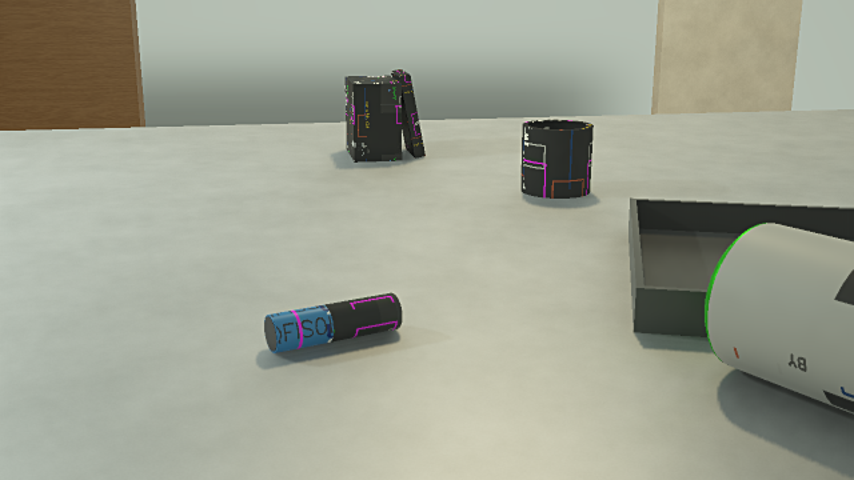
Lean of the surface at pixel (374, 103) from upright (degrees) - 0 degrees
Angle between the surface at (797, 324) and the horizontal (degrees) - 79 degrees
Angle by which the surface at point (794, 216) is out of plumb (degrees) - 0 degrees
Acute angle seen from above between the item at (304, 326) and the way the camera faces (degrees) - 61 degrees
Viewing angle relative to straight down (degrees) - 74 degrees
